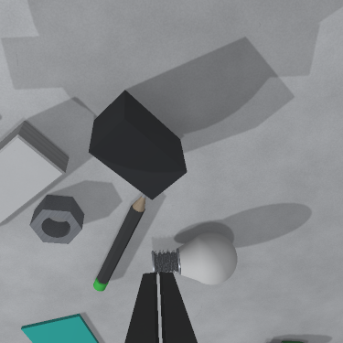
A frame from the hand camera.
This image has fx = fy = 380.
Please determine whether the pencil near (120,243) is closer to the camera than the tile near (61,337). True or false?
true
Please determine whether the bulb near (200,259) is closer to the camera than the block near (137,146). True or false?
false
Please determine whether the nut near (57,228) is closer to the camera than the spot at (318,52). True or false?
false
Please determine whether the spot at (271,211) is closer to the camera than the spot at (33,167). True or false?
false
